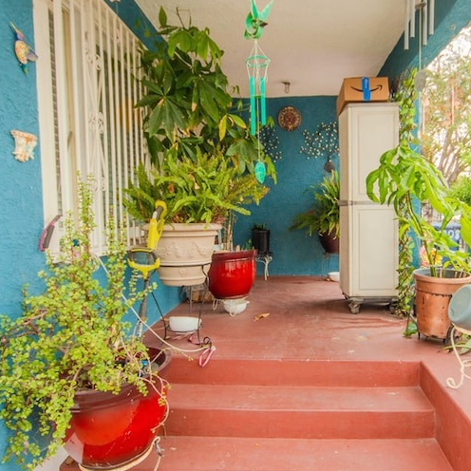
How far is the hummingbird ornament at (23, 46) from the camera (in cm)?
158.9
